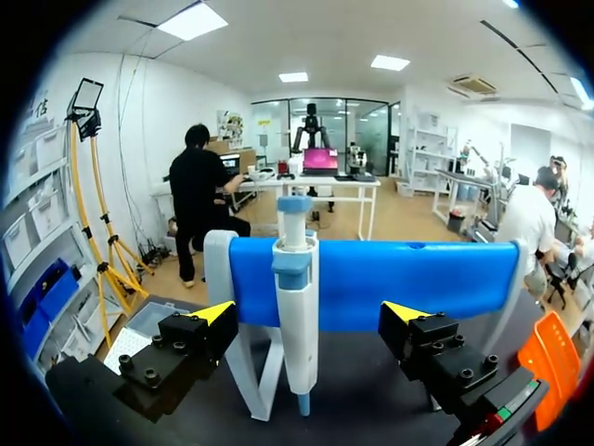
Work out how far the white-and-blue pipette at x=297, y=308 is from the camera's viewpoint. Tell me briefly.
Estimated at 10 cm.
Can you tell me whether pixel x=244, y=197 or pixel x=338, y=189 is closer to the camera? Tell me briefly.
Pixel x=244, y=197, I think.
I want to know how far pixel x=443, y=239 is from the camera. Tell me briefly.
It's roughly 211 cm from the lens.
Taking depth into account, what's the distance between pixel x=443, y=239 and the white-and-blue pipette at x=297, y=308? Tell me briefly.
I'd say 268 cm.
the depth at pixel x=321, y=123? Tell me briefly.
Pixel x=321, y=123 sits about 489 cm away.
Based on this photo, what's the distance between pixel x=353, y=392 and pixel x=345, y=101? Tell me briefly.
I'd say 587 cm.
